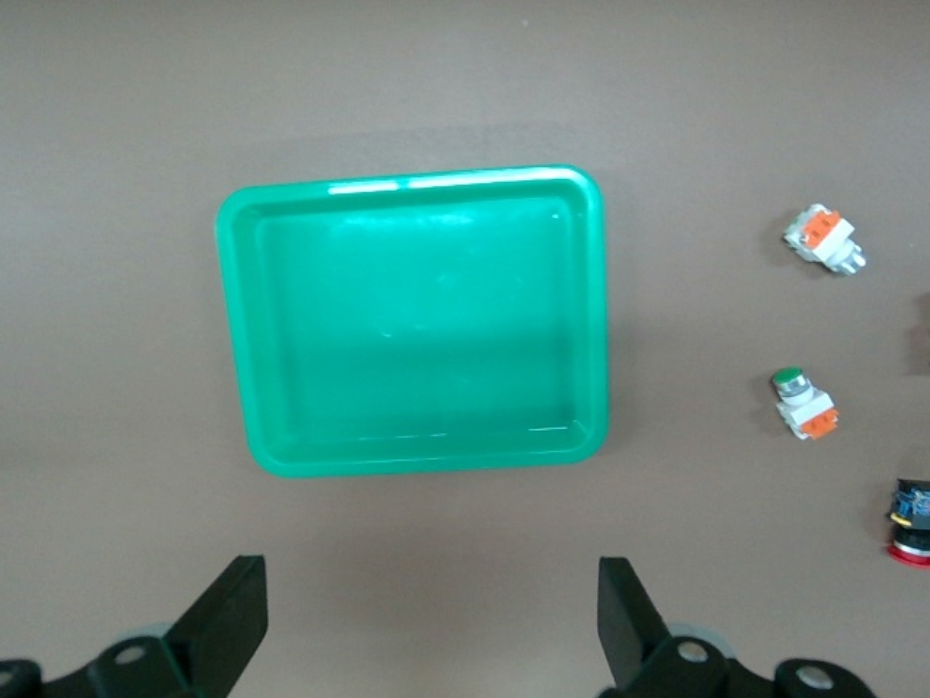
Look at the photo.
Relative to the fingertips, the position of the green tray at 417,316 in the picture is higher.
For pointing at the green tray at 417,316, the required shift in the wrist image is up.
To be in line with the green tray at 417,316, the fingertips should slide 3.8cm to the left.
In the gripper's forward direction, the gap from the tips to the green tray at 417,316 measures 36.4cm.
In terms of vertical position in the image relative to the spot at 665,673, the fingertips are further up.
